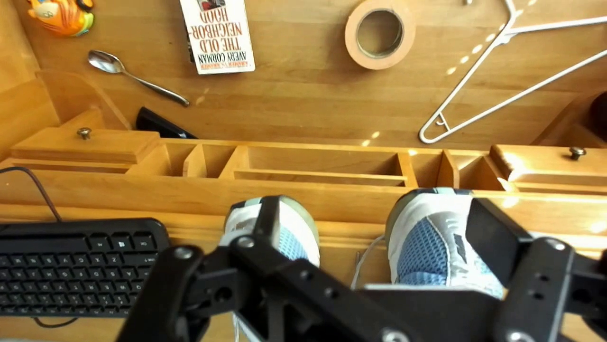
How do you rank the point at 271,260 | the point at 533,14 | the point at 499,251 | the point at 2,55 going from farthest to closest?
the point at 2,55
the point at 533,14
the point at 499,251
the point at 271,260

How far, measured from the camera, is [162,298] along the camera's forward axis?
0.089m

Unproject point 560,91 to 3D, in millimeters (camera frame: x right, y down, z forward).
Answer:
(485, -153, 663)

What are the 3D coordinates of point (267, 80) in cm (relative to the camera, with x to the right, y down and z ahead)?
(-7.8, -18.5, 69.7)

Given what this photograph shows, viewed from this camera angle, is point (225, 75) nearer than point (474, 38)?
No

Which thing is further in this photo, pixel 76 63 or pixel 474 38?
pixel 76 63

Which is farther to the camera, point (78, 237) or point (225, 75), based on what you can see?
point (225, 75)

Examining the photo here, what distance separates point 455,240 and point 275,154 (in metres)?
0.393

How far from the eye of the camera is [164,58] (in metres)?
0.691

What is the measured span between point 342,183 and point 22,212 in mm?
384

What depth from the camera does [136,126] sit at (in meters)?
0.760

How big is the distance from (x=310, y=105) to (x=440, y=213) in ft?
1.591

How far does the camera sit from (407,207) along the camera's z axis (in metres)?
0.293

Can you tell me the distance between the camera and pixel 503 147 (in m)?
0.547

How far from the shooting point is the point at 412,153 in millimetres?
576

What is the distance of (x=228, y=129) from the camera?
762 mm

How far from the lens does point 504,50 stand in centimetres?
63.1

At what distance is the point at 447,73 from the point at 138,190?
1.867 ft

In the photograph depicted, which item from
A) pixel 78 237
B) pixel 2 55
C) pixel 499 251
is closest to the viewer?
pixel 499 251

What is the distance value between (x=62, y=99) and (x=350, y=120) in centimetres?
61.5

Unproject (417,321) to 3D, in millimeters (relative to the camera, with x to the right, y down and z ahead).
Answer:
(27, 36, 84)

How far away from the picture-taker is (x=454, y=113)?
0.700 m

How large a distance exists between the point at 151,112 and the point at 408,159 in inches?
21.46
